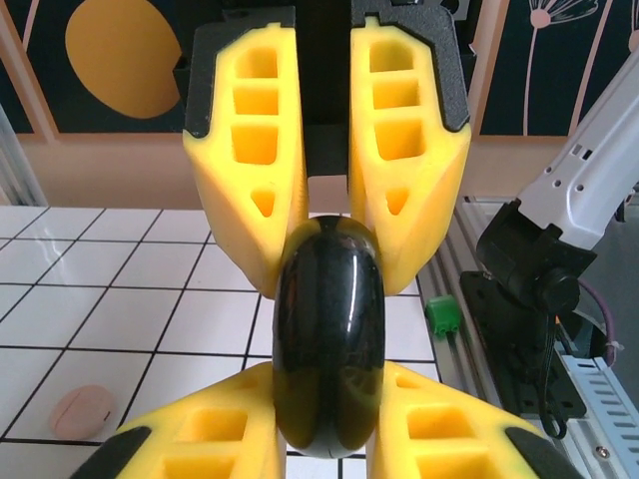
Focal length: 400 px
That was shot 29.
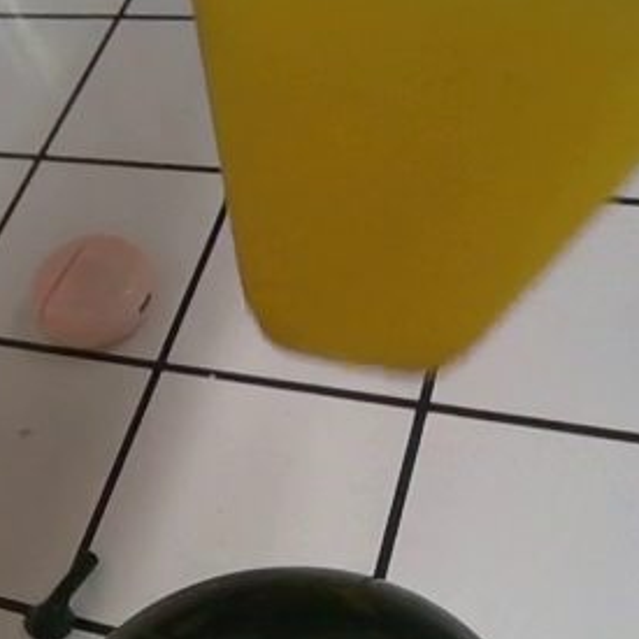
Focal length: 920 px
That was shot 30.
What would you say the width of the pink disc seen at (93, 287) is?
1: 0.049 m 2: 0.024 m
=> 1: 0.049 m
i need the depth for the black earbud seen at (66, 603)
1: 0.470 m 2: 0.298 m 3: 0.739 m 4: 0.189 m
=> 2: 0.298 m
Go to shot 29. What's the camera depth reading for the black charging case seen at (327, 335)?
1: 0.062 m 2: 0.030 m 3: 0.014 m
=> 1: 0.062 m
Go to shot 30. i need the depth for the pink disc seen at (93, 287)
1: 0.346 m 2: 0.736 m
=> 1: 0.346 m
